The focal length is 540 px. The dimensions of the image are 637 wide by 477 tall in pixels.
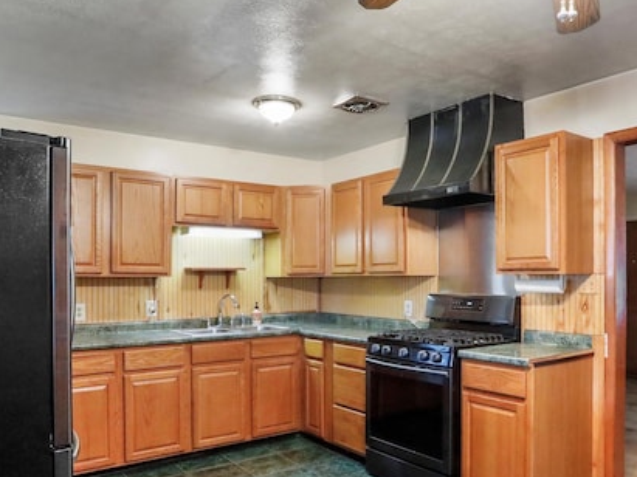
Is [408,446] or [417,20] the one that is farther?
[408,446]

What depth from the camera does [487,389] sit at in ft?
9.47

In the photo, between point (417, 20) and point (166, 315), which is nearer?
point (417, 20)

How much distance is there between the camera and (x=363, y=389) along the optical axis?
3827mm

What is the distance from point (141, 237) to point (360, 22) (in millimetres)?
2512

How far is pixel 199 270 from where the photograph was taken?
4.65m

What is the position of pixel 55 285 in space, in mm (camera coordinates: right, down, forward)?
(-912, 172, 1961)

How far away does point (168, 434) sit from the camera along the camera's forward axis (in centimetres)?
390

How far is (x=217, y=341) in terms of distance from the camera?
4149 millimetres

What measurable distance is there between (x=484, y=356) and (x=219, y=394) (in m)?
2.14

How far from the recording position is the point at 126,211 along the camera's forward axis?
4228mm

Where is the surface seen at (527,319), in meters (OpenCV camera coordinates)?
(1.38, 0.54, 3.41)

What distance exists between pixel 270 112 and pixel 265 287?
2094mm

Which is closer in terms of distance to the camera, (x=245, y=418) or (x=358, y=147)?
(x=245, y=418)

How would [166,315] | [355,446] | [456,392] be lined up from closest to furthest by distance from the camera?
[456,392]
[355,446]
[166,315]

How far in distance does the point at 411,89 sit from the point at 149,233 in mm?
2264

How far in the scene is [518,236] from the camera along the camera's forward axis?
10.3 feet

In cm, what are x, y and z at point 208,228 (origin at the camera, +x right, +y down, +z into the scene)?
(-90, -7, 462)

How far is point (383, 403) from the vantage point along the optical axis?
139 inches

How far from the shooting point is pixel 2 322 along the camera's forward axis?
188 cm

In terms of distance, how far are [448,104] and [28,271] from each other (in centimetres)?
279

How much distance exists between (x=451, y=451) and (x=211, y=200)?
2.77 m

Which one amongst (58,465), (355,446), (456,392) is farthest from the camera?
(355,446)
